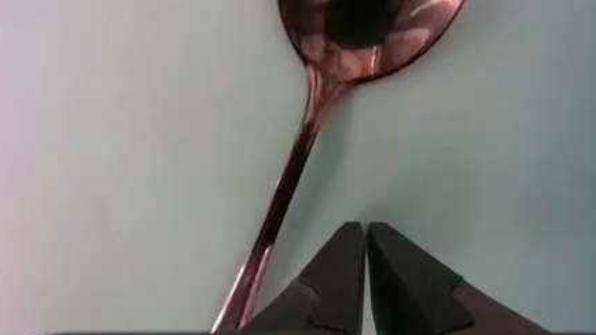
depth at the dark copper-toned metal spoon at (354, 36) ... 10 centimetres
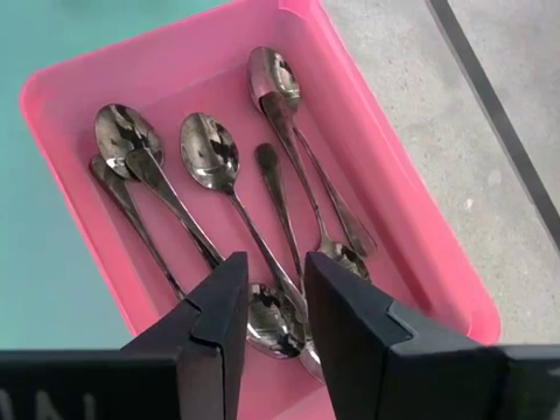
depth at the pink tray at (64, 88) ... 20 centimetres
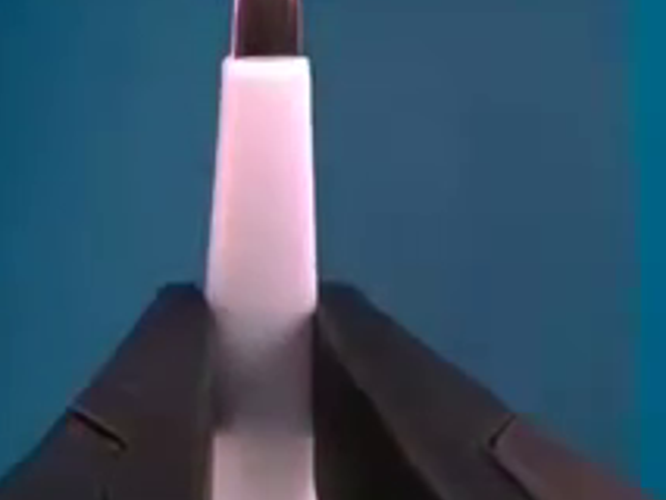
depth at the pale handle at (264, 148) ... 10 centimetres
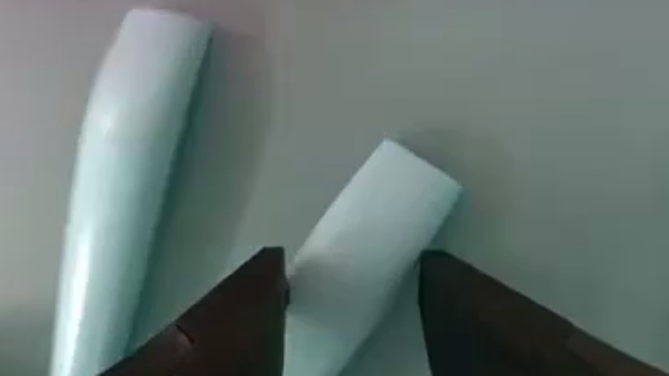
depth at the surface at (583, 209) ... 11 centimetres
